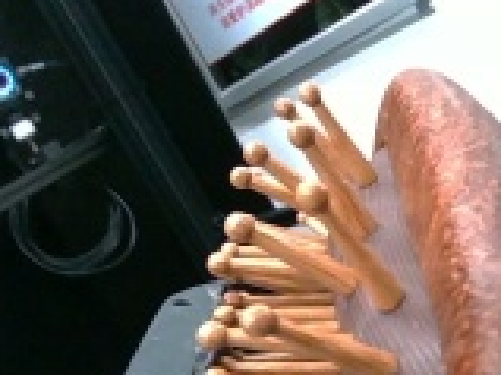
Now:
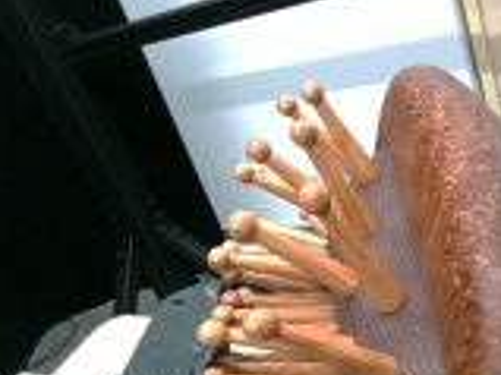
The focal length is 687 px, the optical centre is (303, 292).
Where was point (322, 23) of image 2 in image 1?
hidden
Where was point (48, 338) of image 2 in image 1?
out of view
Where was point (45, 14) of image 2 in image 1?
[206, 209]
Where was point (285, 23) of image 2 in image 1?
hidden
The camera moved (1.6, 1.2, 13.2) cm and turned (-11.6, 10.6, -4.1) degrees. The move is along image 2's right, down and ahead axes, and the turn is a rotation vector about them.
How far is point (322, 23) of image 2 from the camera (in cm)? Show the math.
Match in image 1: hidden, so can't triangulate
Depth by eye ≈ 136.0 cm
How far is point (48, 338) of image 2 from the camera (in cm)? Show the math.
Match in image 1: out of view, so can't triangulate
Depth by eye ≈ 155.7 cm
